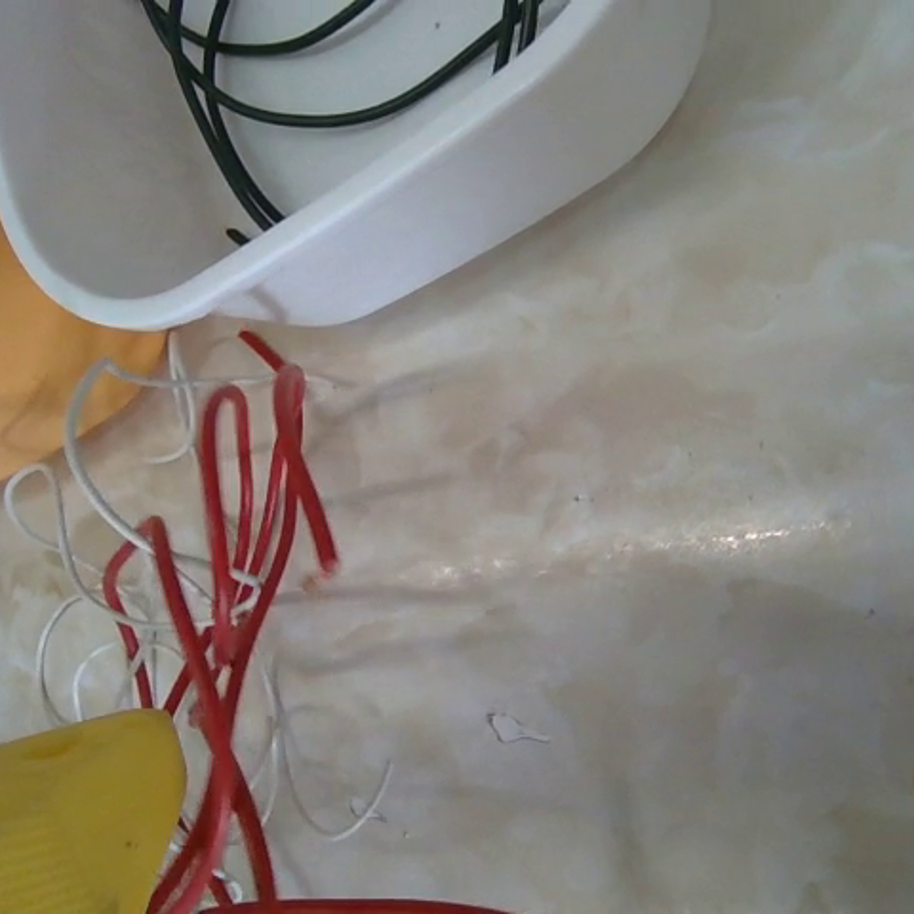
How far forward, along the gripper's axis, is the white plastic tub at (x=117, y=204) from the tips of the jaws? Use a full sentence.

The forward offset of the white plastic tub from the gripper's fingertips along the approach axis is 124 mm.

How much do the fingers need to go left or right to get in line with the white plastic tub? Use a full sentence.

The horizontal offset in the image from the tool tip to the white plastic tub is 106 mm left.

In the eye-in-hand camera, how far vertically is the white plastic tub from the gripper's approach line? Use a full sentence.

In the gripper's frame, the white plastic tub sits relative to its pointing line, up or down, at 51 mm up.

